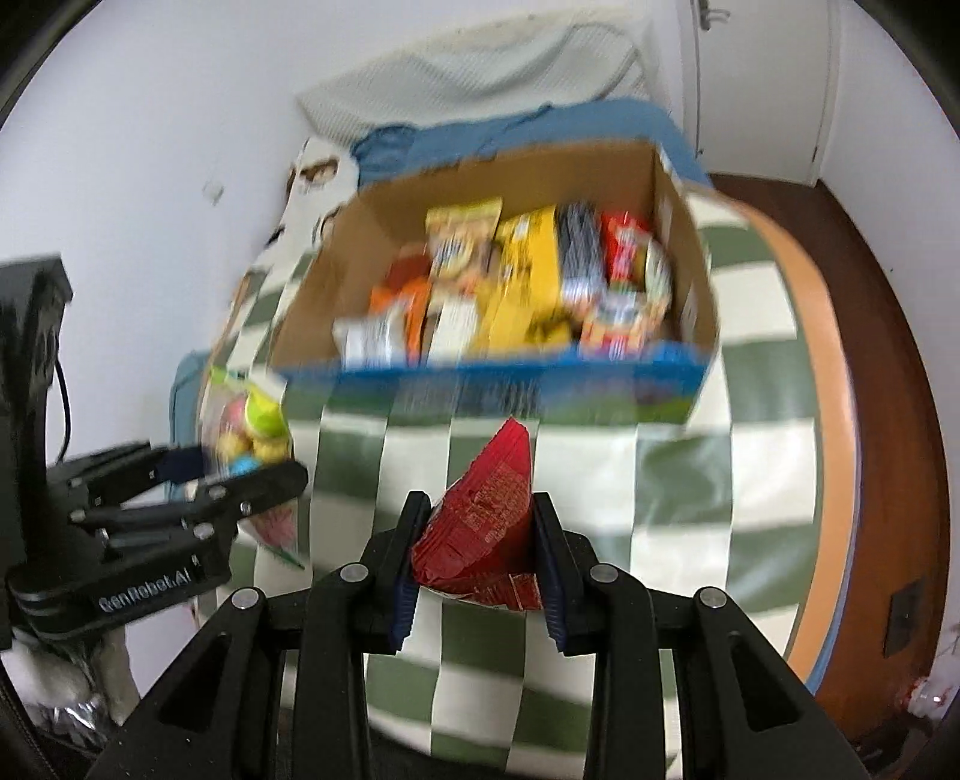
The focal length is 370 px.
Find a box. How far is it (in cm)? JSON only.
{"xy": [689, 335], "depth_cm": 22.2}
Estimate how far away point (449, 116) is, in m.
1.235
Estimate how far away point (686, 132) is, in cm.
120.4
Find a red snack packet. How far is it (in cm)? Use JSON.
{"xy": [486, 528], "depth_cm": 9.6}
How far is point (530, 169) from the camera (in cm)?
31.4
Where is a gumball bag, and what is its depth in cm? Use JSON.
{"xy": [252, 426], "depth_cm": 14.0}
